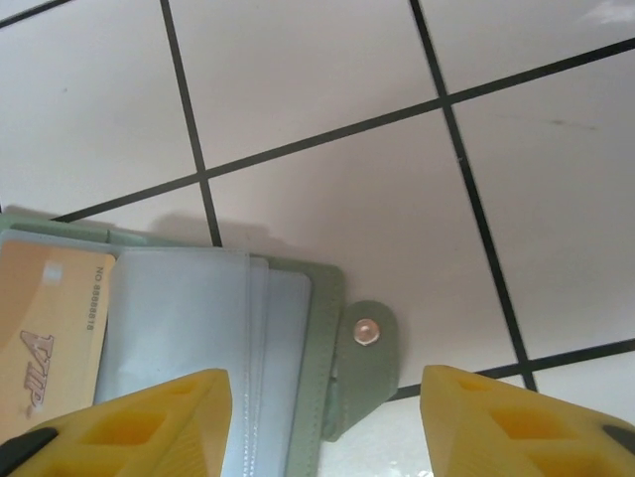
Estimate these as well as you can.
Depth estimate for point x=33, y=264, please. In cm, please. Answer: 17.1 cm
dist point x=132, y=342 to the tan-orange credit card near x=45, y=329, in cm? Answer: 3.9 cm
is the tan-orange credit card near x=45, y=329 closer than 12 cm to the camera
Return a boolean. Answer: False
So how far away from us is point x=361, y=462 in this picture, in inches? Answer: 5.6 in
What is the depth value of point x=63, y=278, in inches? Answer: 6.6 in
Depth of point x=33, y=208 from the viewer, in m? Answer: 0.174 m
